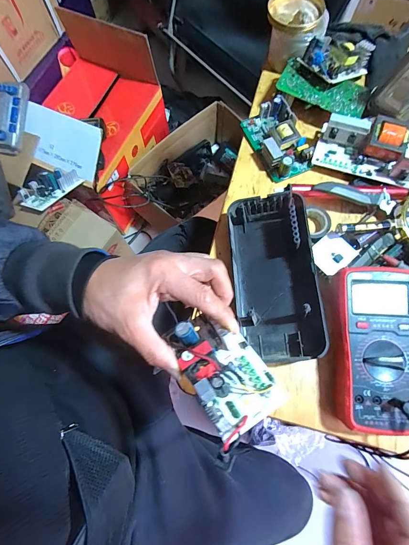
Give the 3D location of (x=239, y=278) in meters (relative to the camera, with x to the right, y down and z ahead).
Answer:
(0.046, 0.008, 0.384)

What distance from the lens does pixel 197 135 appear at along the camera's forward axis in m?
0.983

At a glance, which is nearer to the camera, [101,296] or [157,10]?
[101,296]

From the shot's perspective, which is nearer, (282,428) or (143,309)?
(143,309)

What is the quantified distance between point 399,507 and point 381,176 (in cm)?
39.2

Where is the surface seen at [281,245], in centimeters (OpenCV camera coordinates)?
(10.5, -3.6, 39.4)

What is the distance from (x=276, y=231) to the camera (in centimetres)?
40.3

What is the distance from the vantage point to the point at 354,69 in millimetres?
471

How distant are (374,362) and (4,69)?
40.24 inches

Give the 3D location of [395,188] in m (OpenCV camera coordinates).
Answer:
(0.270, -0.118, 0.413)

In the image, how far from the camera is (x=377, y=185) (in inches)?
16.53

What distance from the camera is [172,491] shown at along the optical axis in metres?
0.438

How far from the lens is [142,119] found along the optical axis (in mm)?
857

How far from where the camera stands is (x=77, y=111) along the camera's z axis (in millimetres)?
883

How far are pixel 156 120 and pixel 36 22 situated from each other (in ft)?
1.201

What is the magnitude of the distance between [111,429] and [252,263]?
30.3 centimetres

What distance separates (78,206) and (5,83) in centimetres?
36.9

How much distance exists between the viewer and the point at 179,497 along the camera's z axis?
43.8 cm

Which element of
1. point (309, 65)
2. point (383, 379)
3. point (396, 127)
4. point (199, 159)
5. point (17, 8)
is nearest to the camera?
point (383, 379)

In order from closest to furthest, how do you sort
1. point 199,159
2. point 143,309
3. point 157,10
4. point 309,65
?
point 143,309
point 309,65
point 199,159
point 157,10

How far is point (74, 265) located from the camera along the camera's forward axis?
266 mm

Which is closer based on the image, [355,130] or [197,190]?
[355,130]

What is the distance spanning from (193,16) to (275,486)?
1247mm
